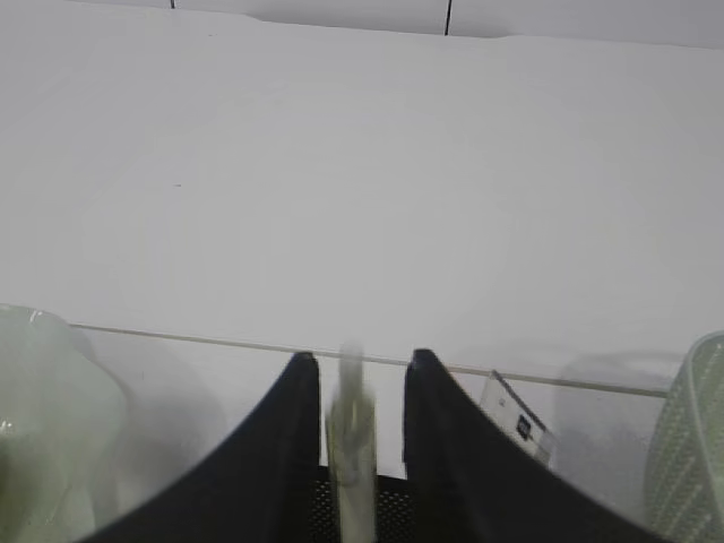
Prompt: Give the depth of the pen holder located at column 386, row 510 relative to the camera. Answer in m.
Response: 0.184 m

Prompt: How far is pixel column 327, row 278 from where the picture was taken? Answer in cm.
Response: 39.6 cm

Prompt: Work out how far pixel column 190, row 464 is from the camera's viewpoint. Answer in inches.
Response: 11.5 in

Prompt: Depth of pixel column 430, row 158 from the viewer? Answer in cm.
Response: 52.0 cm

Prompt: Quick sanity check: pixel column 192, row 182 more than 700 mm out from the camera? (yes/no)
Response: no

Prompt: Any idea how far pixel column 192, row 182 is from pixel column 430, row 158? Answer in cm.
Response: 21.6 cm

